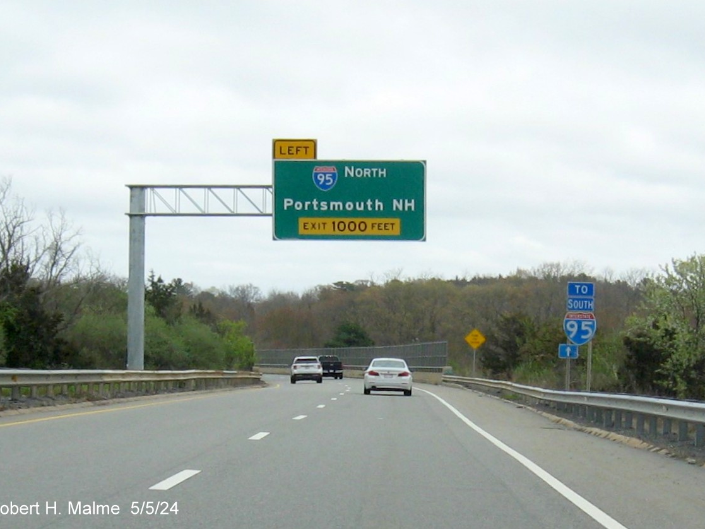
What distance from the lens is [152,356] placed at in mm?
64649

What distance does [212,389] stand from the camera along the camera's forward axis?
4310 cm

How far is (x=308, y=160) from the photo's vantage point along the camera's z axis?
105ft

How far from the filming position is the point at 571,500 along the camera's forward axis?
9.75 m

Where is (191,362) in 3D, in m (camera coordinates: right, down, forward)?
(-10.84, 6.61, 70.69)

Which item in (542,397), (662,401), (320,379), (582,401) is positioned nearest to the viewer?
(662,401)

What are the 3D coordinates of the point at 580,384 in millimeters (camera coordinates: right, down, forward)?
(10179, 5342, 46696)

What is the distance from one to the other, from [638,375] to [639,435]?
1811 inches

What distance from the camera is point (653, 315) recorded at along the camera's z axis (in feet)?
236

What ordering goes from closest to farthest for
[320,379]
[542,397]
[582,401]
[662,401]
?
[662,401] < [582,401] < [542,397] < [320,379]

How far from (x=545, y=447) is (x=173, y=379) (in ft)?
74.1

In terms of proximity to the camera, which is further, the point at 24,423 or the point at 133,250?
the point at 133,250

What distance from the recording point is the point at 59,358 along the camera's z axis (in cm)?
5343

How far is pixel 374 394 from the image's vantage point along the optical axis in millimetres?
38399

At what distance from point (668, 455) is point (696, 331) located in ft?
186

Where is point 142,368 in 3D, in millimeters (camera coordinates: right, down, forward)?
(-6848, 3393, 34333)

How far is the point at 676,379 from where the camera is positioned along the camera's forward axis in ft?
203

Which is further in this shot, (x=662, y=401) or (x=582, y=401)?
(x=582, y=401)

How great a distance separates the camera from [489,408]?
30206mm

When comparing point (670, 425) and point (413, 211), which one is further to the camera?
point (413, 211)

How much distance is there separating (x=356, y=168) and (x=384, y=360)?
29.0ft

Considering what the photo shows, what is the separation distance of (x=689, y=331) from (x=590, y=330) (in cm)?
4671

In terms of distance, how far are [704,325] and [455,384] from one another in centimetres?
2031
